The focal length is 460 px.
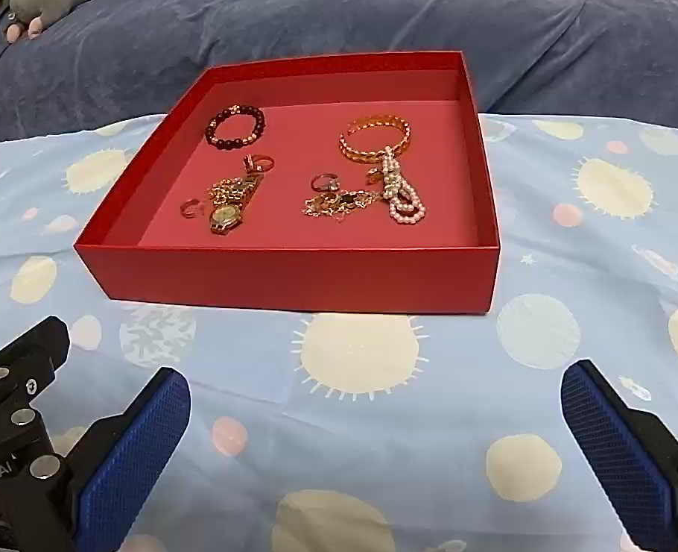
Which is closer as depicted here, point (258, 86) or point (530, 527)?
point (530, 527)

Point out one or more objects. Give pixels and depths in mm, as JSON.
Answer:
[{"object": "red box", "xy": [296, 270], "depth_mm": 226}]

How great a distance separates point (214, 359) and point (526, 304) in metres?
0.173

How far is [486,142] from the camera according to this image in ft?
1.124

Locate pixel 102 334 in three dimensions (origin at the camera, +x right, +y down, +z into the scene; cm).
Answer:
(-14.6, 3.9, 25.6)

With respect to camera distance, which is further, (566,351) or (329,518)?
(566,351)

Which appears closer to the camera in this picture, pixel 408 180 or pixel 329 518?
pixel 329 518

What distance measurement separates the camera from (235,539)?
17.5cm

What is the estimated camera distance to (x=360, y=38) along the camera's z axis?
0.715 m

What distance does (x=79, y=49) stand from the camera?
2.633 ft

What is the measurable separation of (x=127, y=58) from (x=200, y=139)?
60.2 centimetres

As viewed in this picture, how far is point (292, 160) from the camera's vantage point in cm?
35.4

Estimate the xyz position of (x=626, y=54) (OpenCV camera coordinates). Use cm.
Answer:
(50.7, -38.4, 62.3)

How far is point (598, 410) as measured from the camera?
8.3 centimetres

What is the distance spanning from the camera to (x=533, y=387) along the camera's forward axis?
207mm

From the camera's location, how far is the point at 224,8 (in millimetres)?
747

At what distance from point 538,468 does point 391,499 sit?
6.7 centimetres

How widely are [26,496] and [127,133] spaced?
44.1cm
